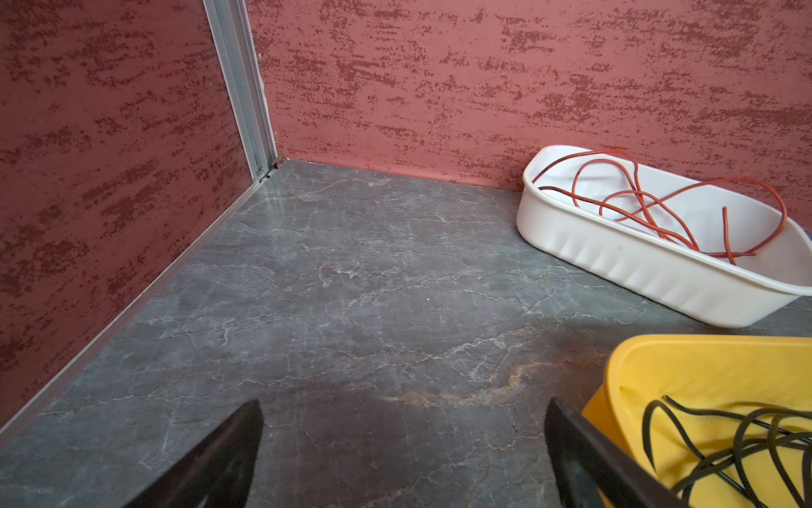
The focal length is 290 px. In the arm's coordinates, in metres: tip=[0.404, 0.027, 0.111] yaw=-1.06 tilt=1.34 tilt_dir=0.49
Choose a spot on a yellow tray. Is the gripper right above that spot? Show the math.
Yellow tray: pixel (728, 373)
Spot straight below the gripper: (386, 500)
Error right in the picture ≈ 0.223 m
Error up in the picture ≈ 0.054 m
Picture right, in the arm's axes = (cos(yaw), sin(yaw)) = (cos(-1.06), sin(-1.06)) = (0.489, -0.872)
Picture up, in the arm's axes = (-sin(yaw), cos(yaw)) = (0.872, 0.489)
Move = error right * picture right + error up * picture up = 0.223 * (0.489, -0.872) + 0.054 * (0.872, 0.489) = (0.156, -0.168) m
Goal = tip + move = (0.404, 0.027) + (0.156, -0.168) = (0.560, -0.141) m
Length of the move = sqrt(0.156^2 + (-0.168)^2) = 0.229 m
Lined up (within 0.02 m)? 0.229 >= 0.02, so no
